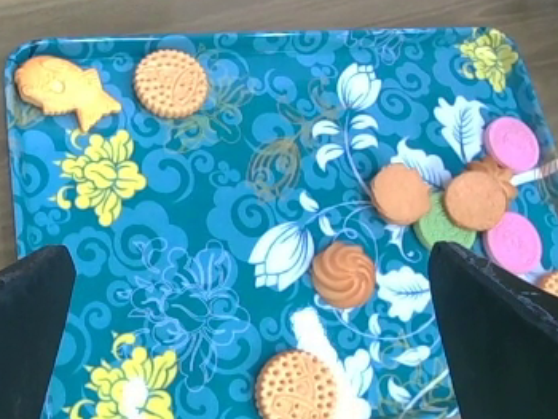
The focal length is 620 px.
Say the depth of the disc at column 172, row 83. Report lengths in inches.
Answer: Approx. 16 in
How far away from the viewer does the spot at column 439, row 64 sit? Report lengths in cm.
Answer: Approx. 48 cm
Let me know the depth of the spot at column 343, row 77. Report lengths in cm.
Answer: Approx. 45 cm
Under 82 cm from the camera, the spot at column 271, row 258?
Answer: Yes
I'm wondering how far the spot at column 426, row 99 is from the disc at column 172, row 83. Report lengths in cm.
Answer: Approx. 19 cm
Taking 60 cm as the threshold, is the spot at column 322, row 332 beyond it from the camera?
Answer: No
